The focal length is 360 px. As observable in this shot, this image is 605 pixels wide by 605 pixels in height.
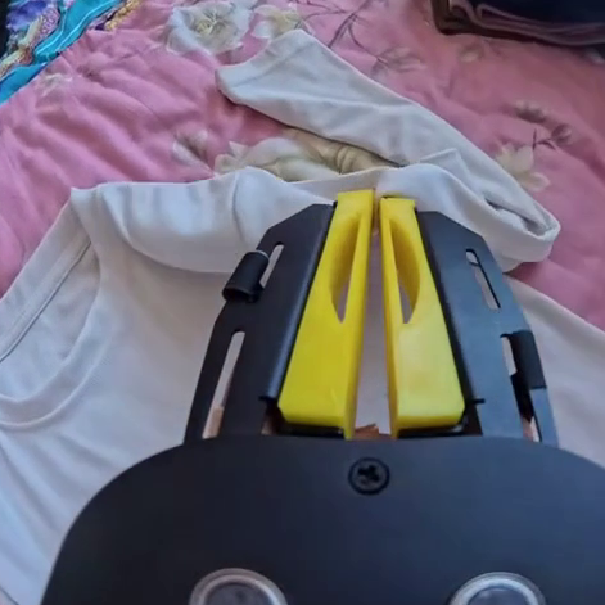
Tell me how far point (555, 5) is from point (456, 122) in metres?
0.269

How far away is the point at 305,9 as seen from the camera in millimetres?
377

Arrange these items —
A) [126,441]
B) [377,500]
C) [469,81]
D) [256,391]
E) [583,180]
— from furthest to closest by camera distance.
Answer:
1. [469,81]
2. [583,180]
3. [126,441]
4. [256,391]
5. [377,500]

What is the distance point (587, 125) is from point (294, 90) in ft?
1.166

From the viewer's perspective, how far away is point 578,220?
0.906 feet

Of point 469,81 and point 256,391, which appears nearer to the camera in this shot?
point 256,391

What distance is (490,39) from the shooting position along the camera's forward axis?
35.6 centimetres

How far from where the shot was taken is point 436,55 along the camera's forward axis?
0.354m

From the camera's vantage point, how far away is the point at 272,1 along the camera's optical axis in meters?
0.382

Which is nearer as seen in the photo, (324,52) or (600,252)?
(600,252)

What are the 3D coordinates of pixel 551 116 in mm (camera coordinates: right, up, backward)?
(288, 204, -311)

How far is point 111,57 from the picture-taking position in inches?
14.95

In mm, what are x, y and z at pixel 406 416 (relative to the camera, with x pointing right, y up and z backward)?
(19, -23, -68)

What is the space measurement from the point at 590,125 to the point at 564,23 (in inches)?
6.78

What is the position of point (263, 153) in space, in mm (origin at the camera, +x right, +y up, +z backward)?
(-41, 138, -326)

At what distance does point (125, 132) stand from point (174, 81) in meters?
0.082

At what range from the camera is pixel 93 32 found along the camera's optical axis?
1.326 ft

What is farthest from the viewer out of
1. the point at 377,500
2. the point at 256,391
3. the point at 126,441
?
the point at 126,441

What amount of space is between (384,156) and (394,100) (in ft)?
0.237

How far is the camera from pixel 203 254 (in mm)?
251

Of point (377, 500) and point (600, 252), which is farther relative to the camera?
point (600, 252)

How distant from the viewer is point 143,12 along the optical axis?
1.349 ft

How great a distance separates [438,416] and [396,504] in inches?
0.82
